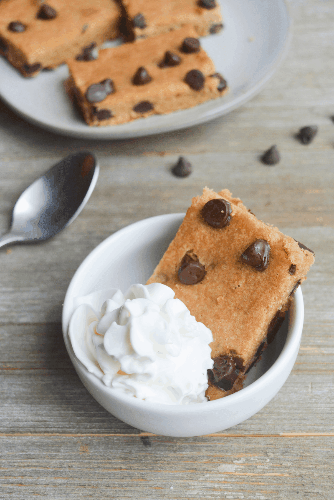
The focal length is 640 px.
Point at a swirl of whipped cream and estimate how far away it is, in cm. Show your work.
Location: (142, 344)
Edges: (75, 308), (206, 377)
Apparent size = √((206 − 75)² + (377 − 308)²) = 148 px
True size ≈ 6.7 cm
Distance = focal length × true size / apparent size = 640 × 6.7 / 148 = 29.0 cm
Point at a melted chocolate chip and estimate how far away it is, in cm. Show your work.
Location: (223, 372)
Edges: (221, 388), (225, 355)
Apparent size = √((225 − 221)² + (388 − 355)²) = 33 px
True size ≈ 1.6 cm
Distance = focal length × true size / apparent size = 640 × 1.6 / 33 = 31.0 cm
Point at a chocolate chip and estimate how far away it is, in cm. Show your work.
Location: (275, 326)
Edges: (267, 342), (281, 312)
Apparent size = √((281 − 267)² + (342 − 312)²) = 33 px
True size ≈ 1.7 cm
Distance = focal length × true size / apparent size = 640 × 1.7 / 33 = 33.0 cm
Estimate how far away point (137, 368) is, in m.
0.28
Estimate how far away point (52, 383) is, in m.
0.34
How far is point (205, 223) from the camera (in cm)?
33.0
